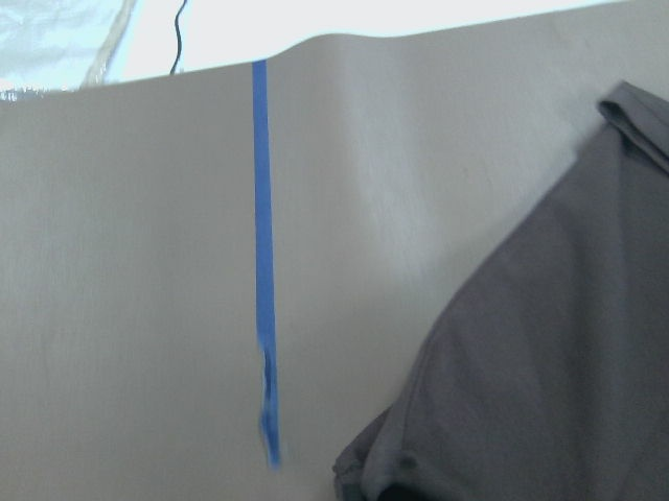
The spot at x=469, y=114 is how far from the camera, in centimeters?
Around 30.2 cm
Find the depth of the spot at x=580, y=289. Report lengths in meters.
Around 0.246 m
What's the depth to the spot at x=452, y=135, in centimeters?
Around 29.7 cm
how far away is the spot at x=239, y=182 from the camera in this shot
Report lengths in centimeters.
Around 30.3 cm
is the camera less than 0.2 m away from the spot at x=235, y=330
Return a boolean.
False
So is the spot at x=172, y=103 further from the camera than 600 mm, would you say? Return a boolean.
False
